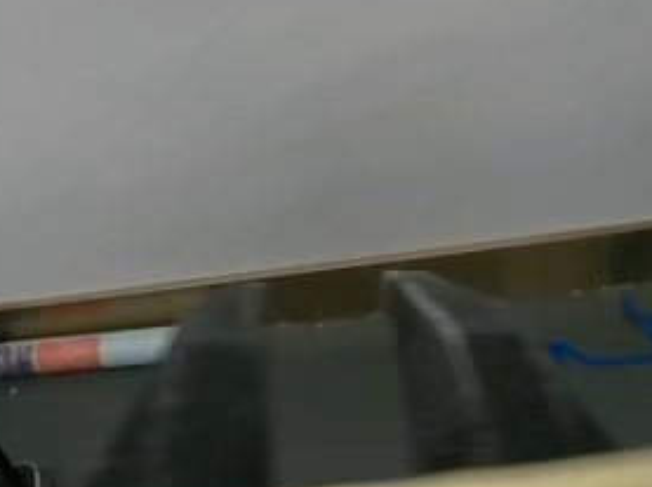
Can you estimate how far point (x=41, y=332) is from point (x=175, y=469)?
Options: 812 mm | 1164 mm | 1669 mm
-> 1164 mm
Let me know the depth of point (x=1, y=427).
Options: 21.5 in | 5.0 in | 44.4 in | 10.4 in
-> 44.4 in
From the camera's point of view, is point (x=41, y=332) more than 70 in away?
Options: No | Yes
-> No
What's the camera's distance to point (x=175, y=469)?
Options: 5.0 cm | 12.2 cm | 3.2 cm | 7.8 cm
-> 7.8 cm
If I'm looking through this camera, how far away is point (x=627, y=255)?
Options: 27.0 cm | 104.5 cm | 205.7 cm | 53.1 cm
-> 104.5 cm
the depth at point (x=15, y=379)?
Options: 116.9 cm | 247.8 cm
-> 116.9 cm
